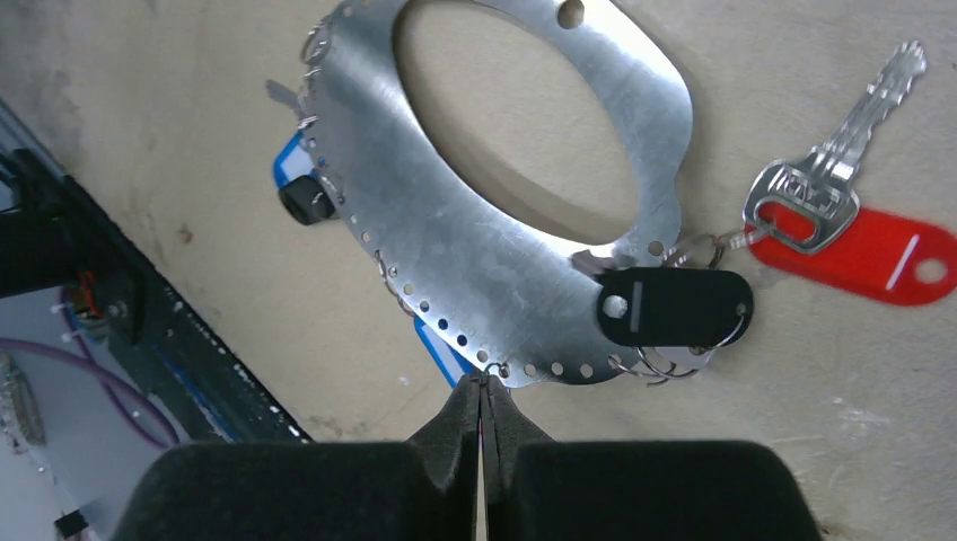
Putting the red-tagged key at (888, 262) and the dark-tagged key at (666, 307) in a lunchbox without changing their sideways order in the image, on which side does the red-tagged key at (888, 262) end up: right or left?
right
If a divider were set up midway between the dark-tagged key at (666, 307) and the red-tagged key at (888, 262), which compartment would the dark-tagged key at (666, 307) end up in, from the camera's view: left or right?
left
